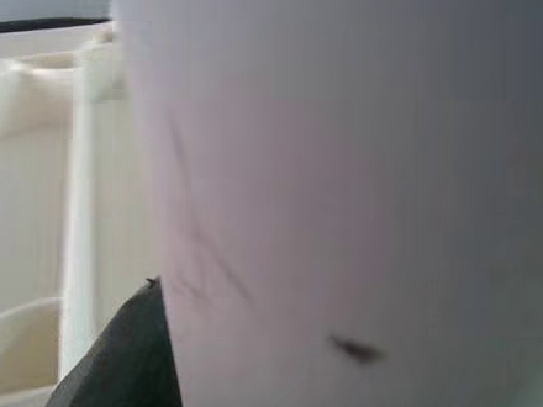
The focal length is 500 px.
### Quick one: depth of point (502, 152)? (Unit: cm) Roughly is fine. Tell me briefly.
The picture puts point (502, 152) at a depth of 5 cm.

### How far away from the viewer does the white leg near (369, 213) sit? (Unit: cm) Roughly is fine. Answer in a sentence.
The z-distance from the camera to the white leg near (369, 213) is 5 cm.

### Can you measure point (407, 285) to the white leg near (369, 213)? (Unit: cm) Roughly is fine. Answer in a sentence.
Going straight from point (407, 285) to the white leg near (369, 213) covers 1 cm.

### How far apart are point (534, 248) and point (142, 376) in real space, point to point? (Unit: cm) Roughly is fine. Tell me briefly.
Going straight from point (534, 248) to point (142, 376) covers 5 cm.

### What depth would a depth sensor at the camera report for point (143, 380)? (Unit: cm) Roughly is fine. Tell me briefly.
The distance from the camera to point (143, 380) is 6 cm.

